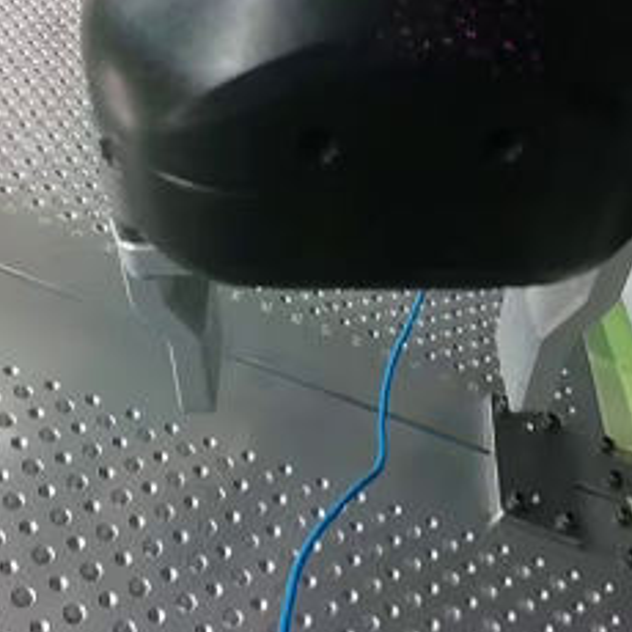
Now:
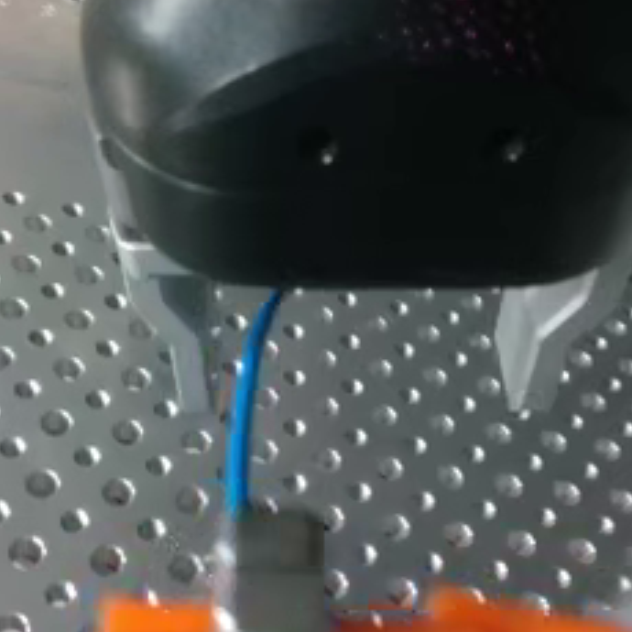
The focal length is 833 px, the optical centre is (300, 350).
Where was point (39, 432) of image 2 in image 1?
[127, 592]
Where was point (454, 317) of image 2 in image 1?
[434, 554]
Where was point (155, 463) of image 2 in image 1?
[201, 629]
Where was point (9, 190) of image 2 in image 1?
[129, 407]
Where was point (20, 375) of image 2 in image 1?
[119, 547]
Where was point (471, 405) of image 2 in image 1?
[435, 626]
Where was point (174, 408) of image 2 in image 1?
[220, 590]
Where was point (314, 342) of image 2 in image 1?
[327, 556]
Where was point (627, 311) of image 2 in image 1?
[569, 572]
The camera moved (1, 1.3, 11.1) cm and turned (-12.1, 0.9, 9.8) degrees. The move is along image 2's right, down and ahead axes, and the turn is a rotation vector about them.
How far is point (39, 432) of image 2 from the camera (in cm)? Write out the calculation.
Same point in image 1: (127, 592)
Lens distortion: small
Without the rotation = (127, 592) rotated by (12.1, -0.9, -9.8) degrees = (148, 437)
Parallax in x = 148 - 39 = 109 px
Pixels from centre = 148 - 300 = -152 px
Depth = (focal length · move right - pixels from centre · move ahead) / parallax = (833 · 1 - (-152) · 11.1) / 109 = (833 - (-1687.2)) / 109 = 2520.2 / 109 = 23.1 cm
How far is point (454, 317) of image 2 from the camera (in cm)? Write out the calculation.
Same point in image 1: (434, 554)
Lens distortion: small
Without the rotation = (434, 554) rotated by (12.1, -0.9, -9.8) degrees = (434, 351)
Parallax in y = 351 - 317 = 34 px
Pixels from centre = 351 - 350 = 1 px
Depth = (focal length · move down - pixels from centre · move ahead) / parallax = (833 · 1.3 - 1 · 11.1) / 34 = (1082.9 - 11.1) / 34 = 1071.8 / 34 = 31.5 cm
